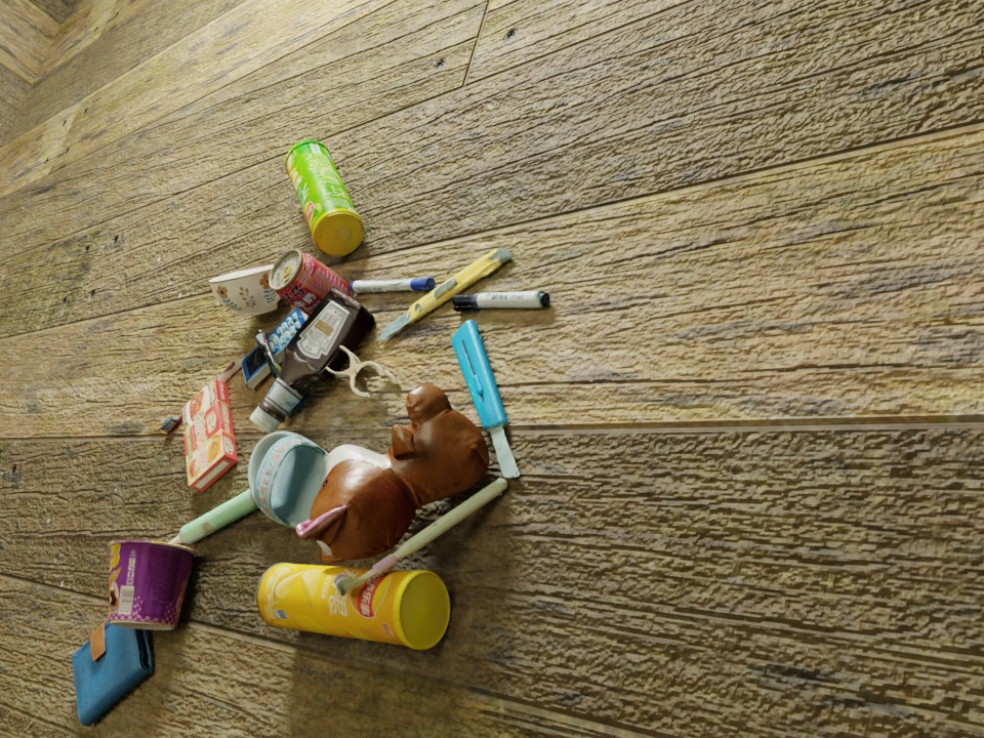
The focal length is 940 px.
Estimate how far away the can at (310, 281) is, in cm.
121.3
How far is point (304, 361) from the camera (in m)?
1.144
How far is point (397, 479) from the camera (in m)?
0.844
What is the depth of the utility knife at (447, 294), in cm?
108.6
